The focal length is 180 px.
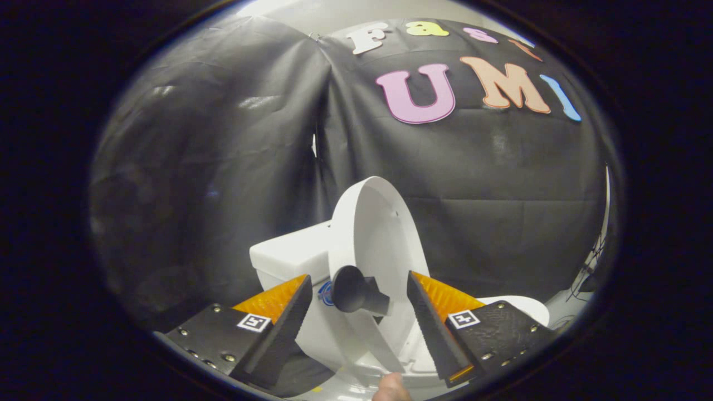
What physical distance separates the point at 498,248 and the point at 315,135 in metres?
0.906

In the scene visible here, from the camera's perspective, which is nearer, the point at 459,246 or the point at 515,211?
the point at 515,211

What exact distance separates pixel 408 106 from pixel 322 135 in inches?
15.67

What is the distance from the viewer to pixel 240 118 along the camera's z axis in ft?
1.429

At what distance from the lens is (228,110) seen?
1.307 feet

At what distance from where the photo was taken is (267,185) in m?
0.500

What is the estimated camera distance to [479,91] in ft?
1.488

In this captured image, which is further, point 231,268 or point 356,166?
point 356,166

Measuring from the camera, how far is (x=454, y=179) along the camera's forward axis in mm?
598

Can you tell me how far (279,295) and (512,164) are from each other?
0.745 m

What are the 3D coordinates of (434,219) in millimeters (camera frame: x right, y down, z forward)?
(282, 53, 658)

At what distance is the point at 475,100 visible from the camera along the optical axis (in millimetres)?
482

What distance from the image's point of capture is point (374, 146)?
74.2 cm

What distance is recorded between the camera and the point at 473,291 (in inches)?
23.29

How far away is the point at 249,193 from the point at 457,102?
32.40 inches

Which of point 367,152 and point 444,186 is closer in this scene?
point 444,186

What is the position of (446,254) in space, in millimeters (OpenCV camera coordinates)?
(338, 211, 647)
